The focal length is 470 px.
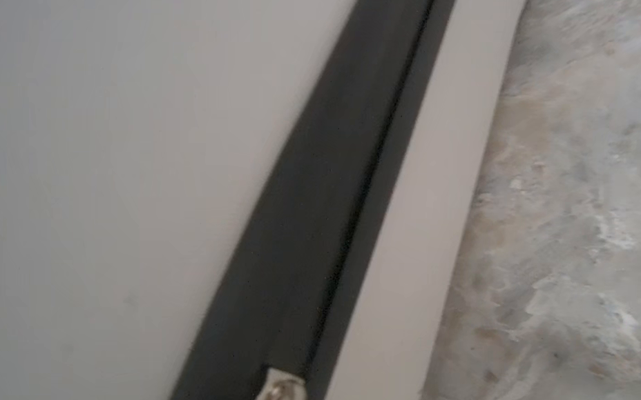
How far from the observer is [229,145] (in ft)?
0.283

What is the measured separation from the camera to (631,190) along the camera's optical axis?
18.2 centimetres

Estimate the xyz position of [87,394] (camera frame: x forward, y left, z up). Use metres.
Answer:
(0.070, 0.032, -0.026)

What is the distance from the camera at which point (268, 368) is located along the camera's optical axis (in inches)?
3.45

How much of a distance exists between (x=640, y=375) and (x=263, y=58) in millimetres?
156

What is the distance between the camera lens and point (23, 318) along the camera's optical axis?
0.062 metres

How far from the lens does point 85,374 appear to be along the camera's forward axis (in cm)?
7.0

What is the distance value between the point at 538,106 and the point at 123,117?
0.217 metres

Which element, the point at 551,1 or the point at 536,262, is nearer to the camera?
the point at 536,262

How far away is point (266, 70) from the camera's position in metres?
0.092

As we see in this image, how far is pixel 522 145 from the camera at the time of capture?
0.739ft

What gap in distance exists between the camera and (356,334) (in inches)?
4.32

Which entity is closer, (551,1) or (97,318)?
(97,318)

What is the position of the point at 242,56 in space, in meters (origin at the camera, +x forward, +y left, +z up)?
(0.088, 0.013, 0.022)

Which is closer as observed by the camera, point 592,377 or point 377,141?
point 377,141

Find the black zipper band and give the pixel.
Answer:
(374, 108)

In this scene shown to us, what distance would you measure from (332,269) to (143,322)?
0.039 m
